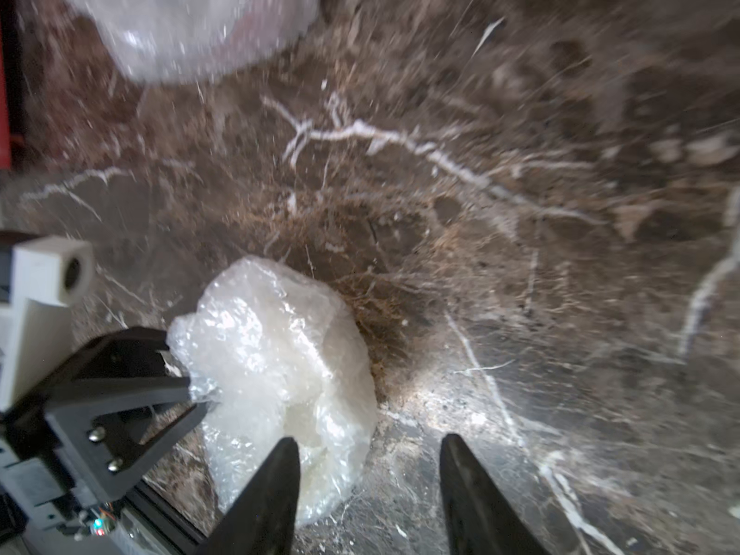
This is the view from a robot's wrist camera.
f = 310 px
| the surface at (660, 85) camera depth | 13.4cm |
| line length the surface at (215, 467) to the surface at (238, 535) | 15.6cm |
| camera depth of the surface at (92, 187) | 35.4cm |
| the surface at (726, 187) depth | 12.9cm |
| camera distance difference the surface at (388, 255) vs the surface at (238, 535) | 14.0cm |
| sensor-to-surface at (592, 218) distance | 15.0cm |
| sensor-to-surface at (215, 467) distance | 18.7cm |
